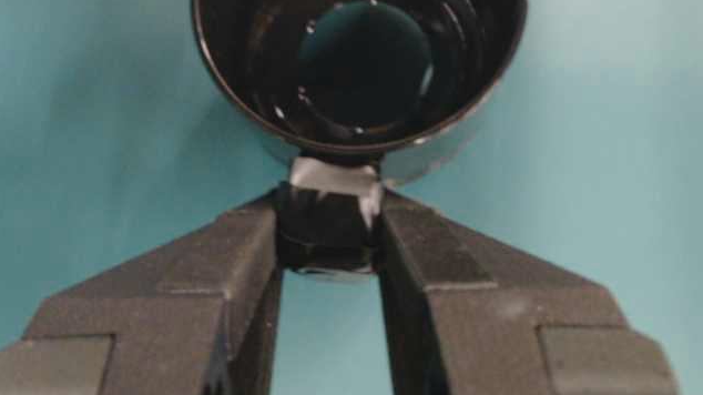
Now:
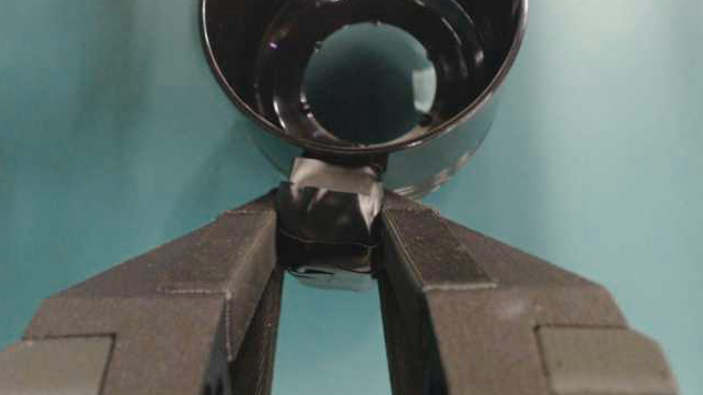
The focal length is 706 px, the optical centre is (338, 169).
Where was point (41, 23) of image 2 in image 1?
out of view
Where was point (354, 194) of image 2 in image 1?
moved
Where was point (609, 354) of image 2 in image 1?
on the gripper
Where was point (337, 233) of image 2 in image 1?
moved
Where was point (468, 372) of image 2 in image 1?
on the gripper
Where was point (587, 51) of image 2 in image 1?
out of view
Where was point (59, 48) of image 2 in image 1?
out of view
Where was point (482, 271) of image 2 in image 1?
on the gripper
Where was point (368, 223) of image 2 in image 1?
moved
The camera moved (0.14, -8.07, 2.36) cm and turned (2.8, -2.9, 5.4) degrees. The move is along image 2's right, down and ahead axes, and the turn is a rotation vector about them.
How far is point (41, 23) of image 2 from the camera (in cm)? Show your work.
In image 1: out of view, so can't triangulate
Depth ≈ 23.0 cm
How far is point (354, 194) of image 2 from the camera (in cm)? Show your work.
In image 1: it moved, so can't triangulate
Depth ≈ 13.0 cm
